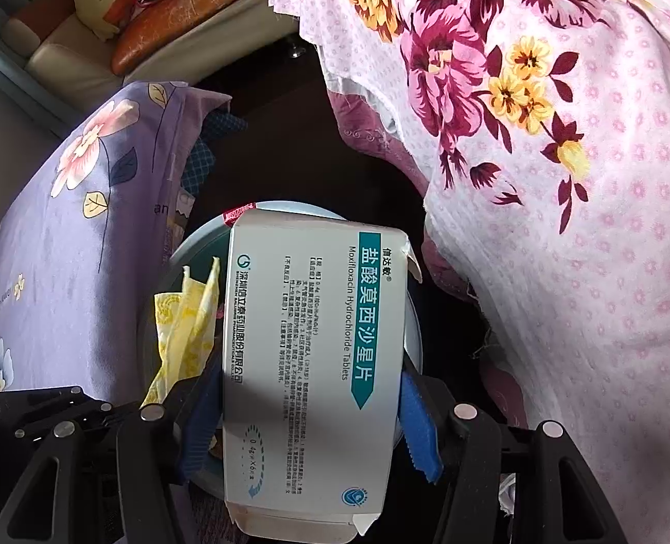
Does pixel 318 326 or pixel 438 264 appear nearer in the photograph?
pixel 318 326

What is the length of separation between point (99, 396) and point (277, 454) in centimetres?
16.9

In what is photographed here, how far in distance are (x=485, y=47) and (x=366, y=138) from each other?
0.406 m

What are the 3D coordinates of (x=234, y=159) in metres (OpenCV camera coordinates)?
(-0.321, -0.368, 0.946)

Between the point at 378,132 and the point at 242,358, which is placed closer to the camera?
the point at 242,358

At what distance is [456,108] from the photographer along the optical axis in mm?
162

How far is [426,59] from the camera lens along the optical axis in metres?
0.179

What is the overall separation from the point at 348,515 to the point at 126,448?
0.092 metres

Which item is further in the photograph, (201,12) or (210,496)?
(201,12)

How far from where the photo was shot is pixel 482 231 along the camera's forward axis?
208mm

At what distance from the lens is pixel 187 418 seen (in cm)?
7.1

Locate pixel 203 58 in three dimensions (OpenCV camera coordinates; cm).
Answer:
(-41.9, -71.2, 80.6)

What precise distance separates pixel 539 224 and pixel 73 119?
1271mm

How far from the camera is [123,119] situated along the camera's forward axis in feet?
0.900

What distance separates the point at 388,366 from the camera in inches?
3.92

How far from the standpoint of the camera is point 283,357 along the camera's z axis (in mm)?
98

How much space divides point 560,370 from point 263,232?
7.77 inches

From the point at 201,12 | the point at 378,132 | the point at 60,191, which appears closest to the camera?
the point at 60,191

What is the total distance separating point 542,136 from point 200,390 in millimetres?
176

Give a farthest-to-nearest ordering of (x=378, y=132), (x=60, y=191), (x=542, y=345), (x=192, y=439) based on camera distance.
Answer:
(x=378, y=132), (x=60, y=191), (x=542, y=345), (x=192, y=439)

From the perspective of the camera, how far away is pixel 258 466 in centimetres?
9.3

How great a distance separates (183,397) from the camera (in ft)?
0.261

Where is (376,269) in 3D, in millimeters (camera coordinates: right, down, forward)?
(14, -1, 103)
